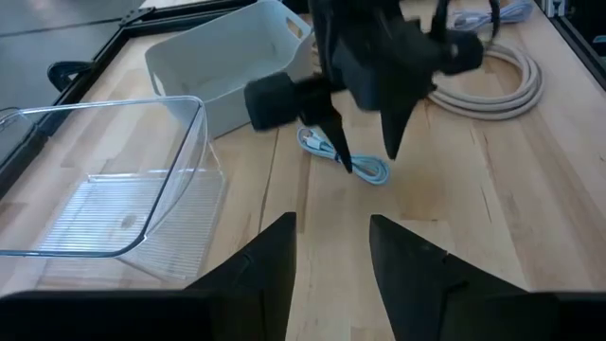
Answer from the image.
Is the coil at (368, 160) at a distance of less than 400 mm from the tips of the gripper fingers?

yep

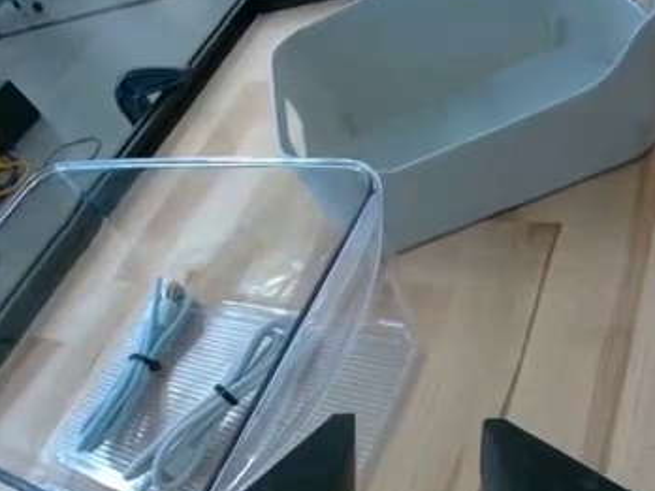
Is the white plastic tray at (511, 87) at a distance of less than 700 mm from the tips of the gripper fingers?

yep

